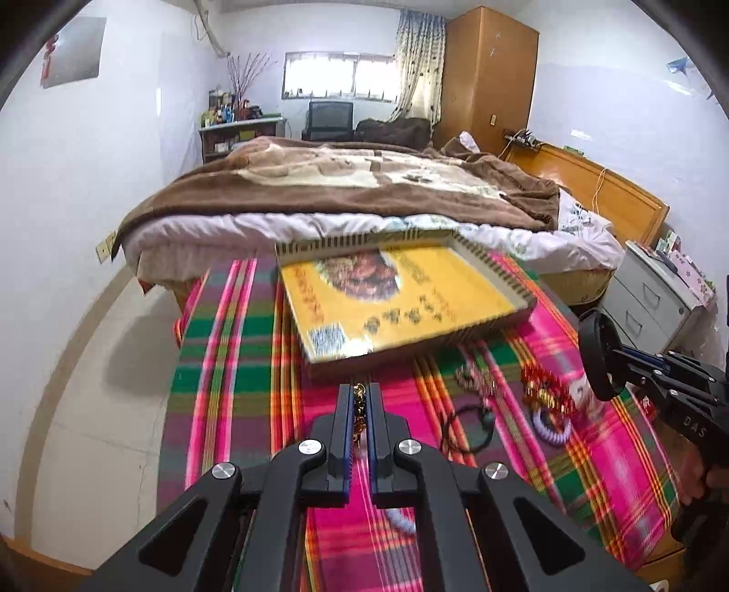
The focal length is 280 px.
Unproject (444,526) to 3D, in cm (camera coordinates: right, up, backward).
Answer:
(1.7, -4.2, -4.3)

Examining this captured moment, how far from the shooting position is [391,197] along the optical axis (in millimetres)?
852

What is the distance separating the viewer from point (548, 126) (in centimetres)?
139.9

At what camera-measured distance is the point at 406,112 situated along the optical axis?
2.201 m

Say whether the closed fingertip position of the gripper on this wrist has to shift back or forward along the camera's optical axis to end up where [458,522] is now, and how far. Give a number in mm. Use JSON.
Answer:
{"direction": "back", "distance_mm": 87}

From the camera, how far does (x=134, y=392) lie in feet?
2.349

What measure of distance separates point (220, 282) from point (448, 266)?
14.24 inches

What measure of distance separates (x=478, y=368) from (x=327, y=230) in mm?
507

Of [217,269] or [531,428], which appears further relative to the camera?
[217,269]

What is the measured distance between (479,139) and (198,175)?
2030mm

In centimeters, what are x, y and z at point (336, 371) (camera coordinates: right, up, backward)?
(-2.4, -5.0, -26.3)

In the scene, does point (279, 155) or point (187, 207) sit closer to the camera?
point (187, 207)

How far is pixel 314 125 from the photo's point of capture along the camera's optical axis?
2184 millimetres

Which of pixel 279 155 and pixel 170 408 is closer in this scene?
pixel 170 408

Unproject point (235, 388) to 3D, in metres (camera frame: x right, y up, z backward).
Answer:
(-0.122, -0.068, -0.248)

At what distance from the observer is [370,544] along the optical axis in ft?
0.512

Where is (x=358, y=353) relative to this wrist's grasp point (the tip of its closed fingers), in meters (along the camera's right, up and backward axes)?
(-0.002, 0.003, -0.124)

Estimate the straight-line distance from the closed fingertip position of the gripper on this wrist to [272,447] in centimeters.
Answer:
13.1

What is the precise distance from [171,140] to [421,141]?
2.136 metres

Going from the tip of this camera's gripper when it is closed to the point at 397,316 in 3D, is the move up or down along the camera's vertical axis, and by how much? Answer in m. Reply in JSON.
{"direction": "up", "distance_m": 0.037}

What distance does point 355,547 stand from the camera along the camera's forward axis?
15.4 centimetres

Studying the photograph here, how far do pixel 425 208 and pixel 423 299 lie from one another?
540 mm

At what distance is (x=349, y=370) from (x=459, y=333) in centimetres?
12.9

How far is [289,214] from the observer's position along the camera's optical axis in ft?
2.219

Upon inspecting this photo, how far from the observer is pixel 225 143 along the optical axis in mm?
1955

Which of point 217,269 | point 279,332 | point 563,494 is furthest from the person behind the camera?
point 217,269

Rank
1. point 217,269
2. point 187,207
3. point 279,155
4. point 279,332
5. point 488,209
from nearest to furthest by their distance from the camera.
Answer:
point 279,332 → point 217,269 → point 187,207 → point 488,209 → point 279,155
